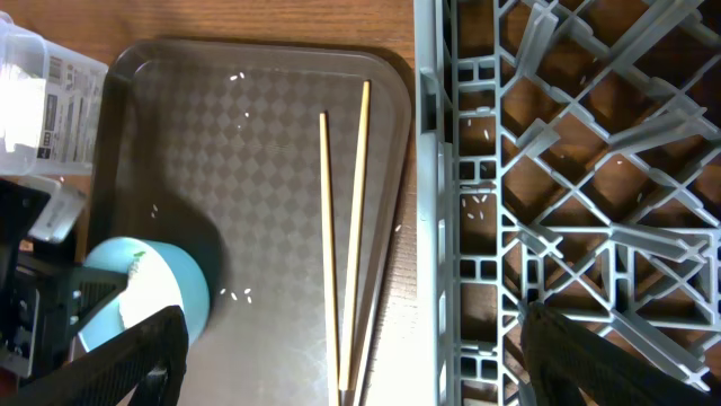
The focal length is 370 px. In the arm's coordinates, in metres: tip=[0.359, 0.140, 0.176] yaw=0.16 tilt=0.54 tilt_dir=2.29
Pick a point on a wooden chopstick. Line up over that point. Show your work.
Wooden chopstick: pixel (346, 385)
Where the gripper would land: (411, 277)
Gap right in the image ≈ -0.067 m
Gap up in the image ≈ -0.105 m
Image right, in the arm's axes = (cos(yaw), sin(yaw)) = (cos(0.16), sin(0.16)) = (0.987, 0.159)
Image up, in the arm's axes = (-sin(yaw), cos(yaw)) = (-0.159, 0.987)
Move = gap right × image right + gap up × image up = -0.067 × (0.987, 0.159) + (-0.105) × (-0.159, 0.987) = (-0.049, -0.114) m
Goal = tip + move = (0.359, 0.140) + (-0.049, -0.114) = (0.310, 0.026) m
Length of the move = √((-0.049)² + (-0.114)²) = 0.124 m
Already lined up (within 0.02 m)? 0.124 ≥ 0.02, so no
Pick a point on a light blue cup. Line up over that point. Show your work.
Light blue cup: pixel (110, 257)
Where the gripper would land: (411, 277)
Gap right in the image ≈ -0.282 m
Gap up in the image ≈ -0.013 m (measured parallel to the ground, though from here the point appears above the landing spot)
Image right, in the arm's axes = (cos(yaw), sin(yaw)) = (cos(0.16), sin(0.16)) = (0.987, 0.159)
Image up, in the arm's axes = (-sin(yaw), cos(yaw)) = (-0.159, 0.987)
Move = gap right × image right + gap up × image up = -0.282 × (0.987, 0.159) + (-0.013) × (-0.159, 0.987) = (-0.276, -0.058) m
Goal = tip + move = (0.359, 0.140) + (-0.276, -0.058) = (0.083, 0.082) m
Length of the move = √((-0.276)² + (-0.058)²) = 0.282 m
Already lined up (within 0.02 m)? 0.282 ≥ 0.02, so no
